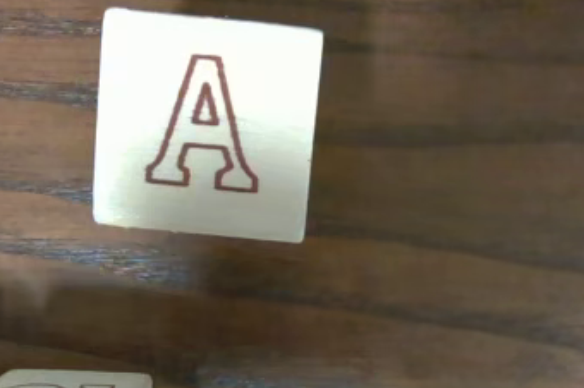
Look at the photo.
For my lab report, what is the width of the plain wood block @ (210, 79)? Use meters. 0.029 m
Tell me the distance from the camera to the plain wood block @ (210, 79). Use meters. 0.075 m
